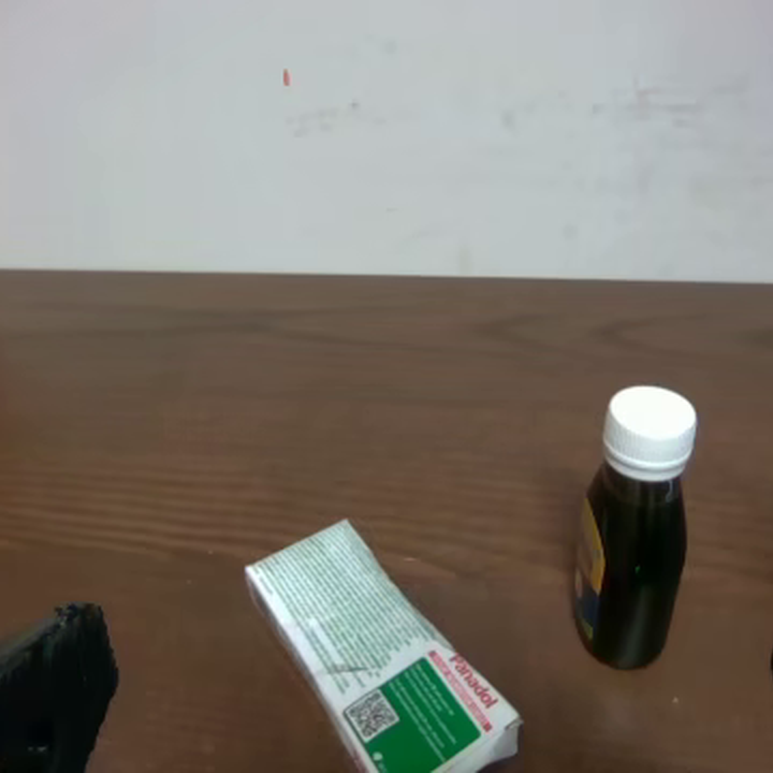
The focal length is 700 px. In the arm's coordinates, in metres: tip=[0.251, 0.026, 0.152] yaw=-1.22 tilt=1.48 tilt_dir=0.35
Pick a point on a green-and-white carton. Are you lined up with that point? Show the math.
Green-and-white carton: pixel (424, 720)
Spot straight below the gripper: below the image
Offset right in the image ~ -0.001 m
Offset up in the image ~ 0.075 m
Image right, in the arm's axes = (cos(yaw), sin(yaw)) = (cos(-1.22), sin(-1.22)) = (0.344, -0.939)
Image up, in the arm's axes = (-sin(yaw), cos(yaw)) = (0.939, 0.344)
Move = offset right * image right + offset up * image up = -0.001 * (0.344, -0.939) + 0.075 * (0.939, 0.344) = (0.070, 0.027) m
Target = tip + move = (0.251, 0.026) + (0.070, 0.027) = (0.321, 0.053) m
Length of the move = sqrt(0.070**2 + 0.027**2) = 0.075 m
Lined up (within 0.02 m)? 0.075 >= 0.02, so no
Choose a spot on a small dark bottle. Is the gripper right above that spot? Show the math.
Small dark bottle: pixel (632, 529)
Spot straight below the gripper: below the image
Offset right in the image ~ 0.071 m
Offset up in the image ~ 0.118 m
Image right, in the arm's axes = (cos(yaw), sin(yaw)) = (cos(-1.22), sin(-1.22)) = (0.344, -0.939)
Image up, in the arm's axes = (-sin(yaw), cos(yaw)) = (0.939, 0.344)
Move = offset right * image right + offset up * image up = 0.071 * (0.344, -0.939) + 0.118 * (0.939, 0.344) = (0.135, -0.026) m
Target = tip + move = (0.251, 0.026) + (0.135, -0.026) = (0.386, 0.000) m
Length of the move = sqrt(0.135**2 + (-0.026)**2) = 0.137 m
Lined up (within 0.02 m)? 0.137 >= 0.02, so no
